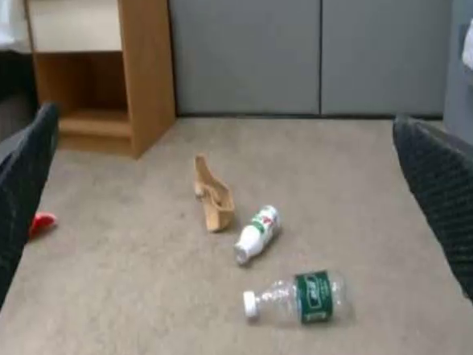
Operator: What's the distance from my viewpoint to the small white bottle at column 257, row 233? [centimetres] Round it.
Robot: Its depth is about 78 centimetres.
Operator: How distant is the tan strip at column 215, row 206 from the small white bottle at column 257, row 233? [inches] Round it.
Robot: Approximately 6 inches.
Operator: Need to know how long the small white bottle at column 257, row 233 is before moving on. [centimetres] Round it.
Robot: Estimated 13 centimetres.
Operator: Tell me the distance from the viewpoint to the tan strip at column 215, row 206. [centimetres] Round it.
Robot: That's 90 centimetres.
